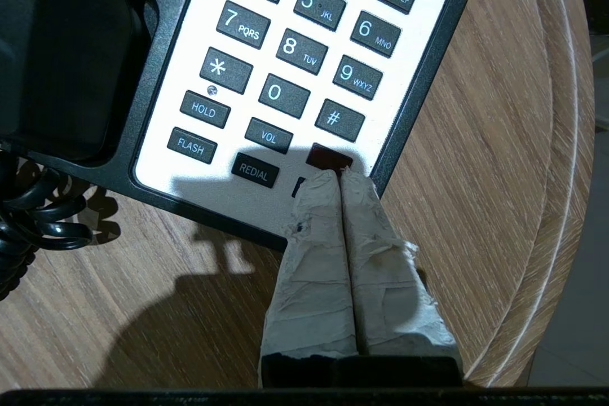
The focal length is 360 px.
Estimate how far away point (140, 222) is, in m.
0.149
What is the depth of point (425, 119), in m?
0.166
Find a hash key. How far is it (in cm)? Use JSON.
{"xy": [340, 119], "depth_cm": 12.1}
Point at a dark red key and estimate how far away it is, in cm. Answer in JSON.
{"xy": [329, 156], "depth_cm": 12.3}
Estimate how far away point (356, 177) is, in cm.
11.3
